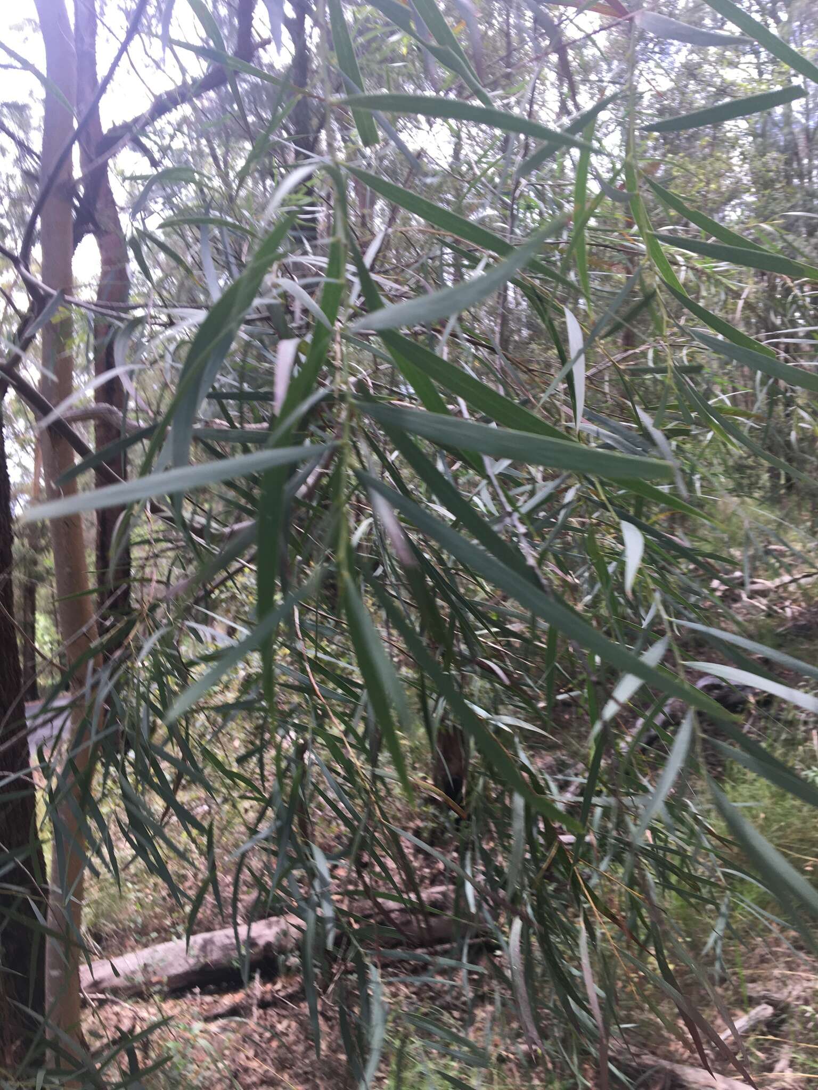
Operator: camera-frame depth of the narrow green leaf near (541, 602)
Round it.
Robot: about 31 centimeters
